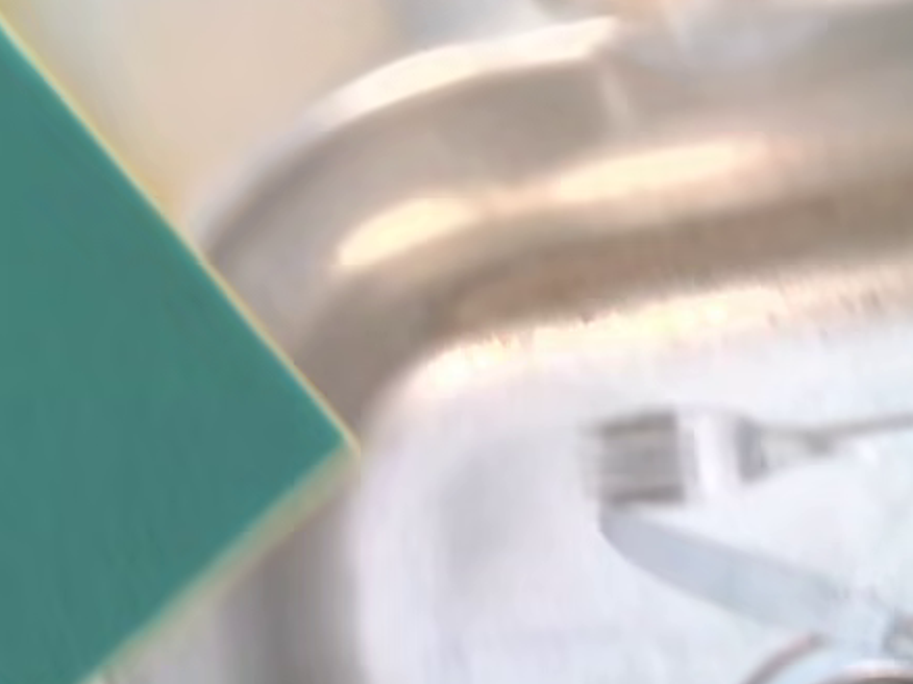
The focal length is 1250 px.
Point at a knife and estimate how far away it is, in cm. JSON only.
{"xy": [757, 587], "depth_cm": 40.6}
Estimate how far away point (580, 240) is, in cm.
38.0
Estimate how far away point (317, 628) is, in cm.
39.8
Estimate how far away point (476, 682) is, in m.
0.401
